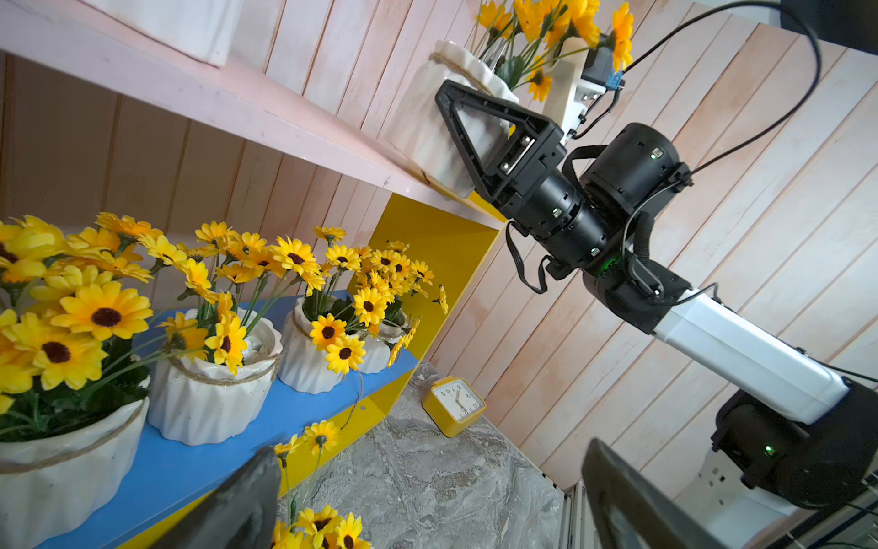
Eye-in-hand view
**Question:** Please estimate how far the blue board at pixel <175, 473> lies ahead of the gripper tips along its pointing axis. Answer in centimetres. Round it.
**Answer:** 9 cm

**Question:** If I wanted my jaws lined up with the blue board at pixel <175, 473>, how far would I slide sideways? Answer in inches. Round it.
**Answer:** left: 8 in

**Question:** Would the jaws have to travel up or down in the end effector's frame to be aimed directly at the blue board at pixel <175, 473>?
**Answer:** down

